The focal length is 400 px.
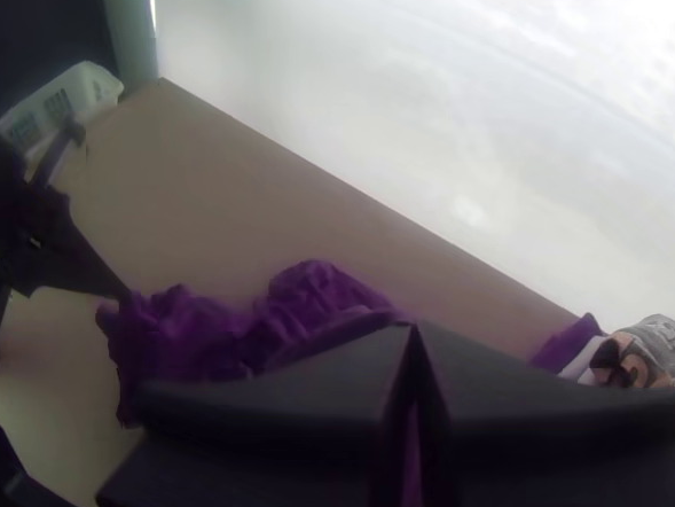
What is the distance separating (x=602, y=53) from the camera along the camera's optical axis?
441mm

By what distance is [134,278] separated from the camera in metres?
0.517

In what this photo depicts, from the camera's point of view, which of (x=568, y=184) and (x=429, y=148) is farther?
(x=429, y=148)

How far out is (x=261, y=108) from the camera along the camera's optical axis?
0.972 m

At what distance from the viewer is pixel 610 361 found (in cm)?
28.7

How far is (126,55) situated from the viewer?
1.328 m

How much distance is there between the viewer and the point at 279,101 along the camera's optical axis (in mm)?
919

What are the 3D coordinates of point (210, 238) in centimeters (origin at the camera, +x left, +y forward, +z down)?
(18.8, 56.0, -2.0)

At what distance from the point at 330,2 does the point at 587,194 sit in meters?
0.614

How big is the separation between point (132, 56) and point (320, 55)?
103.7 cm

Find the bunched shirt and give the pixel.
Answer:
[199, 337]

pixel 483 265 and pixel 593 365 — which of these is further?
pixel 483 265

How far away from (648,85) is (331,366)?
64.3 centimetres

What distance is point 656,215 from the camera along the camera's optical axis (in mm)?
520

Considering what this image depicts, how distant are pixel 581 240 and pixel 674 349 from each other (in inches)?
15.92

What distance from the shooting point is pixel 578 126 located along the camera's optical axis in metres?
0.536

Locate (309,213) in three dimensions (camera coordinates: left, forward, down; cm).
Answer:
(4.2, 58.8, -5.8)
